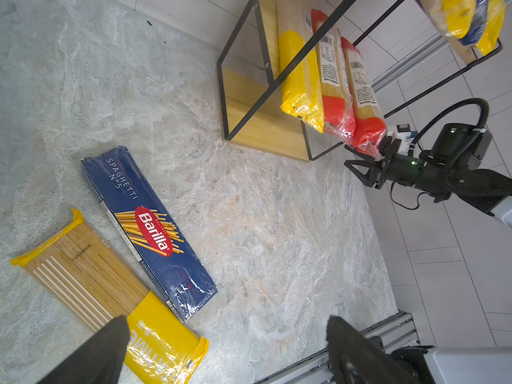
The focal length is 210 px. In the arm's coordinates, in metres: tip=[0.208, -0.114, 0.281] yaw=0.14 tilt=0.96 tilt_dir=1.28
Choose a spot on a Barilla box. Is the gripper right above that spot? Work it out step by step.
Barilla box: at (142, 220)
Going straight down, the gripper lands at: (136, 300)
Offset right in the picture ≈ -0.009 m (measured parallel to the ground, though from here the point appears right of the landing spot)
Offset up in the picture ≈ 0.103 m
Picture right, in the arm's axes = (cos(yaw), sin(yaw)) = (cos(0.14), sin(0.14)) = (0.990, 0.140)
Picture up, in the arm's axes = (-sin(yaw), cos(yaw)) = (-0.140, 0.990)
Move = offset right × picture right + offset up × picture up = -0.009 × (0.990, 0.140) + 0.103 × (-0.140, 0.990) = (-0.023, 0.101) m
Goal = tip + move = (0.208, -0.114) + (-0.023, 0.101) = (0.185, -0.013) m
Length of the move = √((-0.023)² + 0.101²) = 0.104 m
Lined up (within 0.02 m)? 0.104 ≥ 0.02, so no
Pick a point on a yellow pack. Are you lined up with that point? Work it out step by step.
Yellow pack: at (302, 100)
Going straight down, the gripper lands at: (136, 300)
Offset right in the picture ≈ 0.179 m
Offset up in the picture ≈ 0.275 m
Picture right, in the arm's axes = (cos(yaw), sin(yaw)) = (cos(0.14), sin(0.14)) = (0.990, 0.140)
Picture up, in the arm's axes = (-sin(yaw), cos(yaw)) = (-0.140, 0.990)
Move = offset right × picture right + offset up × picture up = 0.179 × (0.990, 0.140) + 0.275 × (-0.140, 0.990) = (0.139, 0.297) m
Goal = tip + move = (0.208, -0.114) + (0.139, 0.297) = (0.347, 0.183) m
Length of the move = √(0.139² + 0.297²) = 0.328 m
Lined up (within 0.02 m)? 0.328 ≥ 0.02, so no
